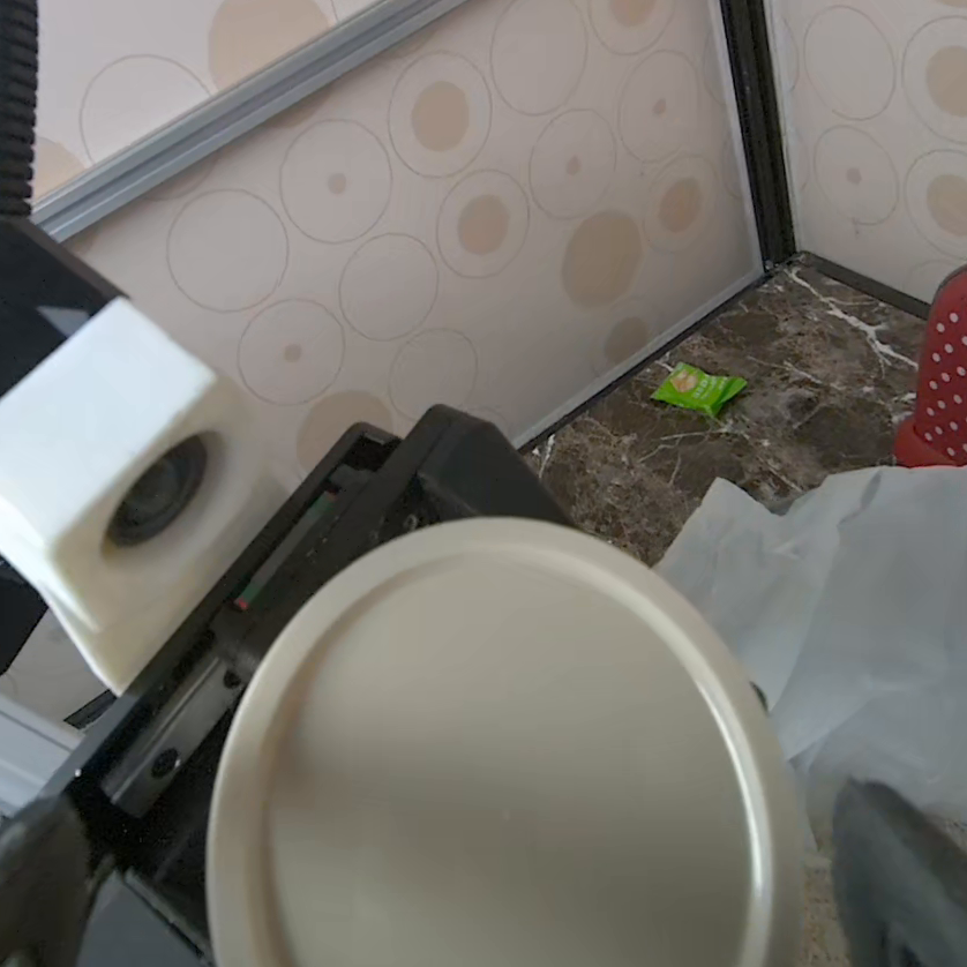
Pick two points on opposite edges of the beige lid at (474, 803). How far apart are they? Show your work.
Real size ≈ 8.1 cm
Opposite edges: (214, 803), (796, 803)
Apparent size = 796 − 214 = 582 px
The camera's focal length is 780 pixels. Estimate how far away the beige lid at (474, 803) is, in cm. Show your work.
Depth = focal length × real size / apparent size = 780 × 8.1 / 582 = 10.9 cm
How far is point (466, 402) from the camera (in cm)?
86.5
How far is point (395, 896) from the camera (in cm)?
10.4
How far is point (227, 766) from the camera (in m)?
0.108
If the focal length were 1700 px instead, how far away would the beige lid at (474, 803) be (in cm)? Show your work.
Depth = focal length × real size / apparent size = 1700 × 8.1 / 582 = 23.7 cm
